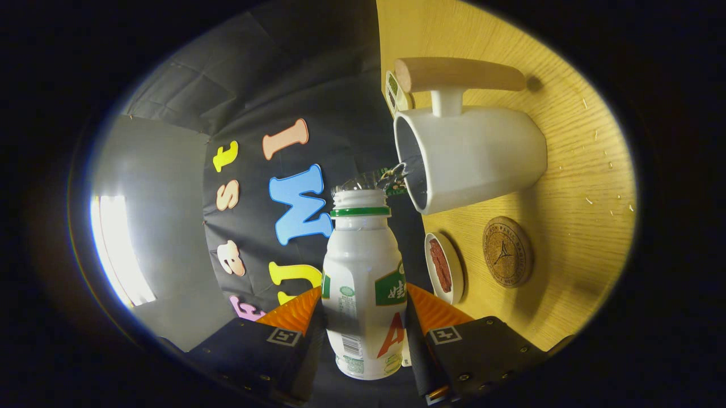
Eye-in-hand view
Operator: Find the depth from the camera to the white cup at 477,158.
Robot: 77 millimeters.
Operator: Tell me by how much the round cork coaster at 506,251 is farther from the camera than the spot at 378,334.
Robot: 56 millimeters.
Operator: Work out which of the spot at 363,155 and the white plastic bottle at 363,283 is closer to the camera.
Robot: The white plastic bottle at 363,283.
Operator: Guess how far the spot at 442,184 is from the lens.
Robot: 82 millimeters.
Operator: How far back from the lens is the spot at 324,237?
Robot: 763 millimeters.
